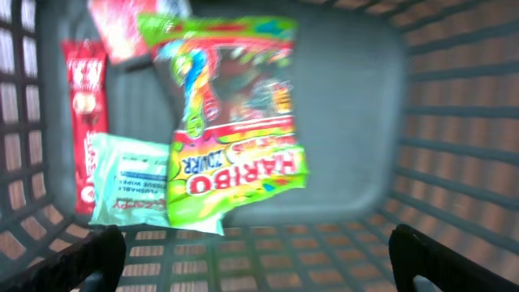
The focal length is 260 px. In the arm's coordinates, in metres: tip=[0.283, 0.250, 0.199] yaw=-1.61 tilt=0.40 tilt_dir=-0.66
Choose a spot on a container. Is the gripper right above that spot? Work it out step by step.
Container: at (406, 72)
Spot straight below the gripper: (220, 164)
Error right in the picture ≈ 0.205 m
Error up in the picture ≈ 0.089 m
Picture right, in the arm's axes = (cos(yaw), sin(yaw)) = (cos(-1.61), sin(-1.61)) = (-0.039, -0.999)
Picture up, in the arm's axes = (-sin(yaw), cos(yaw)) = (0.999, -0.039)
Move = error right × picture right + error up × picture up = 0.205 × (-0.039, -0.999) + 0.089 × (0.999, -0.039) = (0.081, -0.208) m
New position = tip + move = (0.283, 0.250) + (0.081, -0.208) = (0.364, 0.042) m
Length of the move = √(0.081² + (-0.208)²) = 0.223 m
Lined up (within 0.02 m)? 0.223 ≥ 0.02, so no
